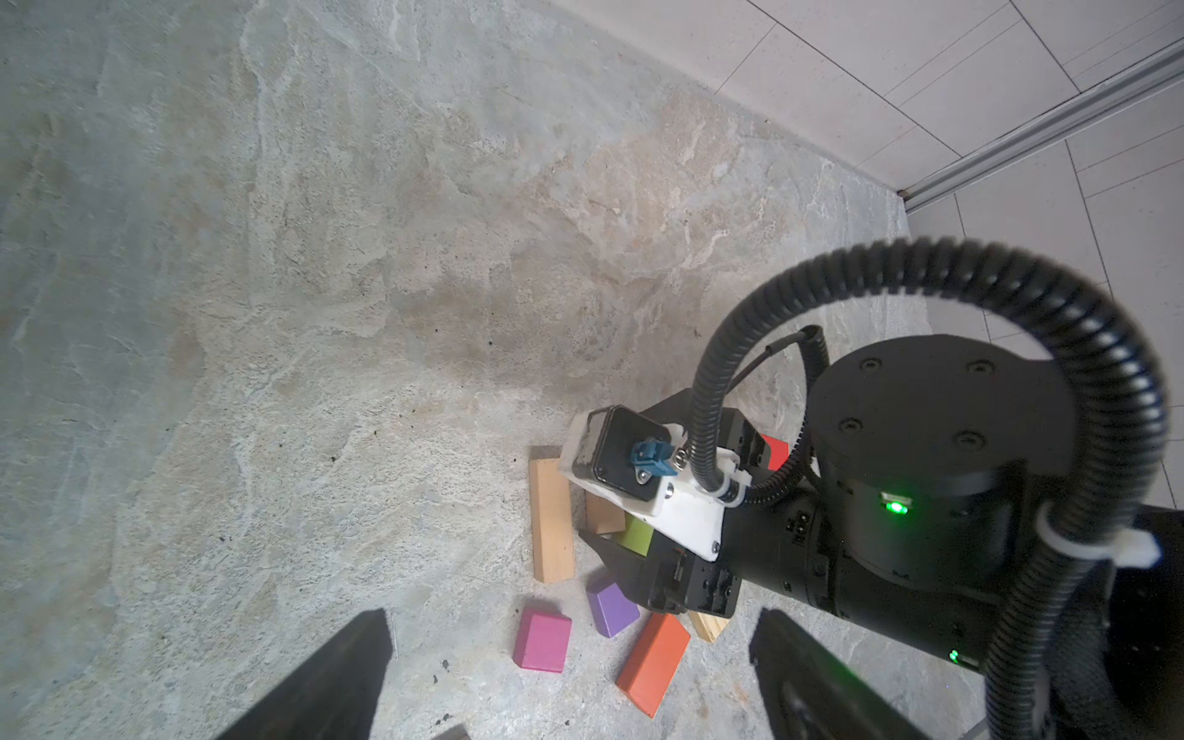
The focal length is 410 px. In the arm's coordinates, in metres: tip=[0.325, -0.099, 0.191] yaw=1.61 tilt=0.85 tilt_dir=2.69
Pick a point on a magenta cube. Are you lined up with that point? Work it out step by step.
Magenta cube: pixel (544, 630)
Where the gripper would land, going straight down: (421, 560)
Error right in the picture ≈ 0.076 m
Error up in the picture ≈ -0.042 m
Picture right, in the arm's axes = (cos(yaw), sin(yaw)) = (cos(1.61), sin(1.61)) = (-0.039, 0.999)
Picture up, in the arm's axes = (-sin(yaw), cos(yaw)) = (-0.999, -0.039)
Move = error right × picture right + error up × picture up = 0.076 × (-0.039, 0.999) + (-0.042) × (-0.999, -0.039) = (0.039, 0.078) m
Target = tip + move = (0.325, -0.099) + (0.039, 0.078) = (0.364, -0.021) m
Length of the move = √(0.039² + 0.078²) = 0.087 m
Lined up (within 0.02 m)? 0.087 ≥ 0.02, so no
